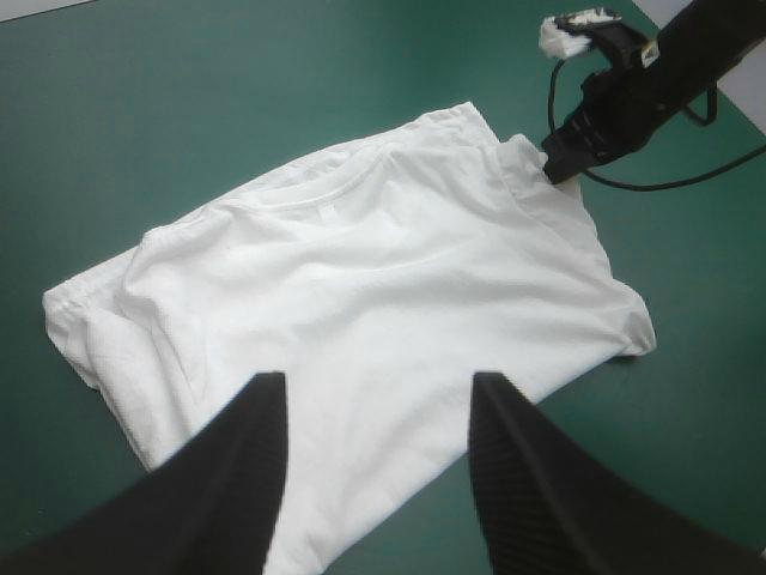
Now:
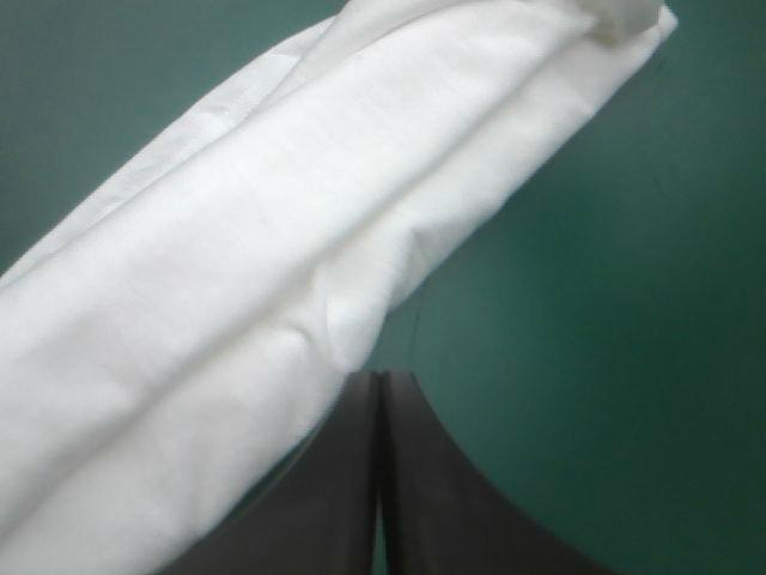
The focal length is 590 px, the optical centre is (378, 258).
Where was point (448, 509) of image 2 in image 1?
on the gripper
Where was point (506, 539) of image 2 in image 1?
on the gripper
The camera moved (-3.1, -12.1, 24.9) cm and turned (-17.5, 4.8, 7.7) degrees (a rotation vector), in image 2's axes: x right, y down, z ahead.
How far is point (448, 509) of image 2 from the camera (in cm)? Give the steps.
In image 1: it moves with the camera, so can't triangulate
Depth by eye ≈ 7.1 cm
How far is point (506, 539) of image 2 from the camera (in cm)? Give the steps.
In image 1: it moves with the camera, so can't triangulate
Depth by eye ≈ 6.4 cm
